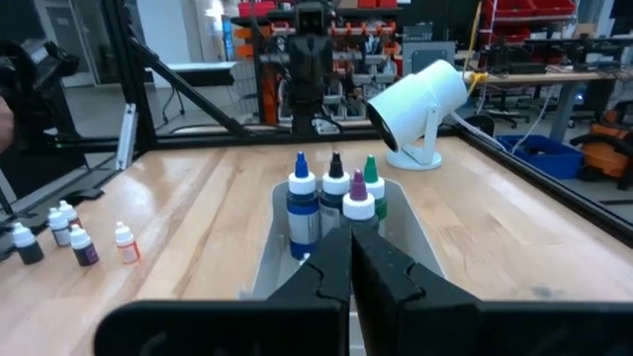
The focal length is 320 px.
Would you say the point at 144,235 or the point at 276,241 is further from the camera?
the point at 144,235

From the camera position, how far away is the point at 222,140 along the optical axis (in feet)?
2.417

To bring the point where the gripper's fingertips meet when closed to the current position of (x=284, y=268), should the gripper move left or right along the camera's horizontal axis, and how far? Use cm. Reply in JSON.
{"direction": "left", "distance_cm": 4.7}

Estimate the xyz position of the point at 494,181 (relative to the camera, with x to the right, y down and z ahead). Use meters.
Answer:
(0.292, 0.003, 0.528)

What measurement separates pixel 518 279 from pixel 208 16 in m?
4.834

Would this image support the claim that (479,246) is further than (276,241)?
Yes

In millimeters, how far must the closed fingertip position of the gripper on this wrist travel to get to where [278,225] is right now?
250

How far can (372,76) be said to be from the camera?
7.027 feet

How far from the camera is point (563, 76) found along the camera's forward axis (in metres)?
2.219

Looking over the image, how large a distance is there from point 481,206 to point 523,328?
0.471 metres

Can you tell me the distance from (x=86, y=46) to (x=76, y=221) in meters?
5.048

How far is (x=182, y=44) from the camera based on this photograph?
169.86 inches

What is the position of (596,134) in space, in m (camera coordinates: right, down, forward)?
(1.971, -0.317, 2.246)

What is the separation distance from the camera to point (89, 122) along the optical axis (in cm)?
321.4

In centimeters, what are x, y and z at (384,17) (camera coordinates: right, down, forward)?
(43.6, -106.7, 209.7)

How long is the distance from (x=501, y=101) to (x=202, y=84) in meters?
3.295

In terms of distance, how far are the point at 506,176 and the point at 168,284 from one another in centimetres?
53.3

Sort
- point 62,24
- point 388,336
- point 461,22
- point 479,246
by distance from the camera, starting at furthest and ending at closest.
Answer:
point 62,24, point 461,22, point 479,246, point 388,336

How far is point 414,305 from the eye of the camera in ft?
0.184

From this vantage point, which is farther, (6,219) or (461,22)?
(461,22)

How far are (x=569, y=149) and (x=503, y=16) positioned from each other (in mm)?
1801

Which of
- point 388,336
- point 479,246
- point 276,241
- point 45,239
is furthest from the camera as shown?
point 45,239

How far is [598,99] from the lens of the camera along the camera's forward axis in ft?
10.246

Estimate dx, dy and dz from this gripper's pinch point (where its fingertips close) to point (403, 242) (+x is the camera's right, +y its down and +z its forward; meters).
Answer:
(0.075, 0.045, 0.213)

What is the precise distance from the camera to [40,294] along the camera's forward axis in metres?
0.325

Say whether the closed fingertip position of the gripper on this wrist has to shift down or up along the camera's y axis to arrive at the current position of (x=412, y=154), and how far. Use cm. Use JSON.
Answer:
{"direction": "up", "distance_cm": 6.6}

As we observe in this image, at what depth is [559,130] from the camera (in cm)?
262.7
